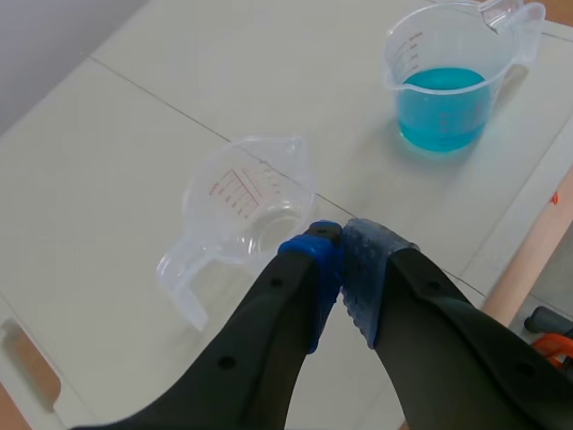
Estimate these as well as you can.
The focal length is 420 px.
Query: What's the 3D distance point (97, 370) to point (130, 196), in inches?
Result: 6.5
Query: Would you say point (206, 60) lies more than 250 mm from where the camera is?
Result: Yep
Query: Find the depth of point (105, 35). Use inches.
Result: 27.5
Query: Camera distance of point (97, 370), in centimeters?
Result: 34.3
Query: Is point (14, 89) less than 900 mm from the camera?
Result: Yep
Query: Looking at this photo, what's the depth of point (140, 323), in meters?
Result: 0.355
